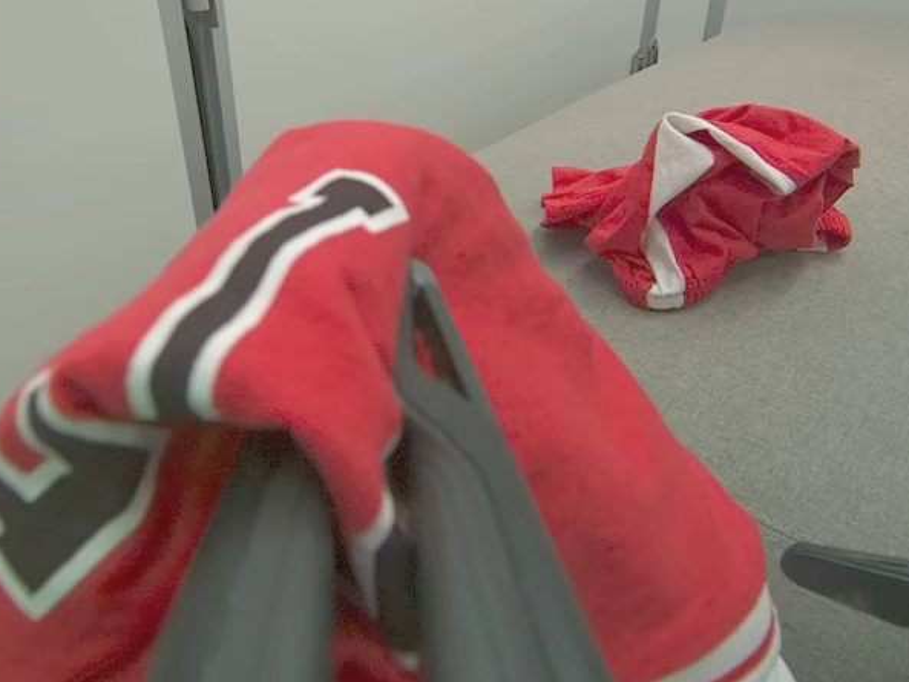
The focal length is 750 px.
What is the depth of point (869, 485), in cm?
38.3
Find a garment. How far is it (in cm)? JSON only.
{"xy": [736, 183], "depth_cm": 46.8}
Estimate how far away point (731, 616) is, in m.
0.140
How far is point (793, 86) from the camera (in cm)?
86.9
